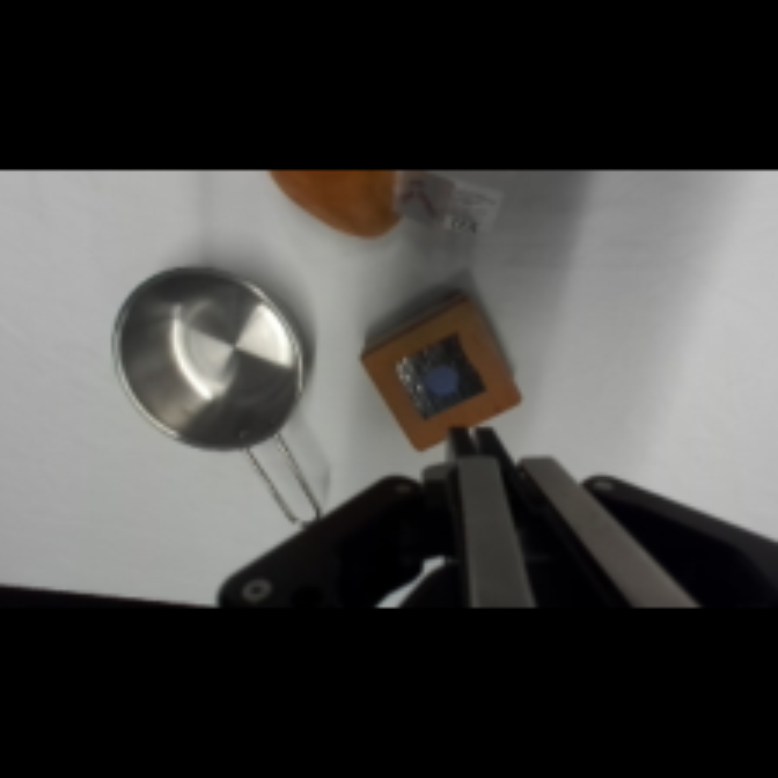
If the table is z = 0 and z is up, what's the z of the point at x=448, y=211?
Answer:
It's 78 millimeters up.
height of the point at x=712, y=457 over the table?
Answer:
It's 0 millimeters up.
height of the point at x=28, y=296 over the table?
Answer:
It's 0 millimeters up.
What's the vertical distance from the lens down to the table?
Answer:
It's 333 millimeters up.
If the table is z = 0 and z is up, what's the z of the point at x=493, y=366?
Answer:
It's 37 millimeters up.
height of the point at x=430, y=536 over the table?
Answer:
It's 238 millimeters up.
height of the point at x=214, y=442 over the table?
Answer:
Its height is 46 millimeters.
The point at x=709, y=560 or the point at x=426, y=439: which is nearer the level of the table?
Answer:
The point at x=426, y=439 is lower.
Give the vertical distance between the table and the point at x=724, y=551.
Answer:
It's 261 millimeters up.
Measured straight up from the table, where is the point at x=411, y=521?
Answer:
It's 241 millimeters up.
